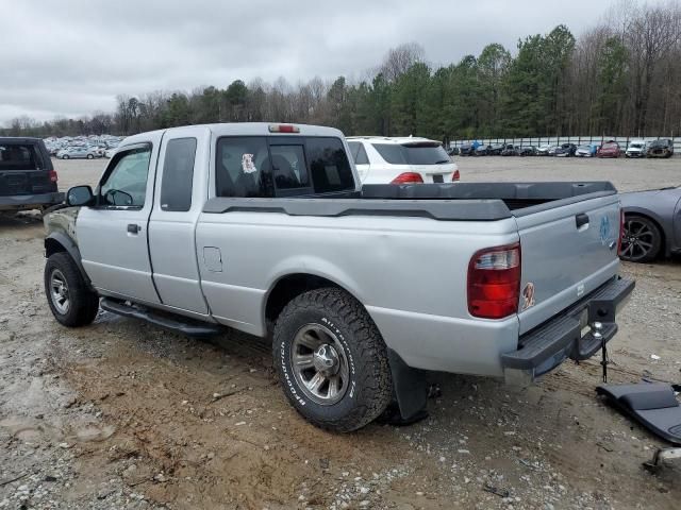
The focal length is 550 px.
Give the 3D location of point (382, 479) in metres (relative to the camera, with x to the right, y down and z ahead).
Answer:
(0.24, 1.26, 3.08)

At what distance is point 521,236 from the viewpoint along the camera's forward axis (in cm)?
271

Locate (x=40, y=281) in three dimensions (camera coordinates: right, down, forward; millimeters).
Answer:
(-4316, 376, 7934)

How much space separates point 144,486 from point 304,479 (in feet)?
2.92

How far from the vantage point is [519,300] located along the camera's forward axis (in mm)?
2770

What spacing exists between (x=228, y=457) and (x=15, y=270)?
7130 mm

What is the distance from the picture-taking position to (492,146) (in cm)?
6619

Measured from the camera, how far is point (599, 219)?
11.7 ft

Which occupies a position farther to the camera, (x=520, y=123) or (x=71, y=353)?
(x=520, y=123)

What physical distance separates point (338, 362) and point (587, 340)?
1.51m

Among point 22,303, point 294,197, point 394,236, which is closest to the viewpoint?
point 394,236

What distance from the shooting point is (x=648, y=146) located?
4716 centimetres

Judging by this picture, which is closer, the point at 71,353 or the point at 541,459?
the point at 541,459

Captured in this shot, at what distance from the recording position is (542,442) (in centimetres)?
343

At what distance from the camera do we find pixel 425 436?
3.52m

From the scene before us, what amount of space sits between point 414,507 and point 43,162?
41.0 feet

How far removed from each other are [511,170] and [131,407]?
3258cm

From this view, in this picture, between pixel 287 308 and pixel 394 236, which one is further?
pixel 287 308

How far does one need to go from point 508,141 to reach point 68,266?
7373 cm

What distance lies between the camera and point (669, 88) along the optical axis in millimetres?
68625

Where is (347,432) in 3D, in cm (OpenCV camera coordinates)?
(4, 113, 350)

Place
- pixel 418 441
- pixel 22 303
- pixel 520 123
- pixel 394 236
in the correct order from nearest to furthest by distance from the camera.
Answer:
pixel 394 236 → pixel 418 441 → pixel 22 303 → pixel 520 123

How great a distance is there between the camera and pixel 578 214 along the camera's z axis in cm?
325
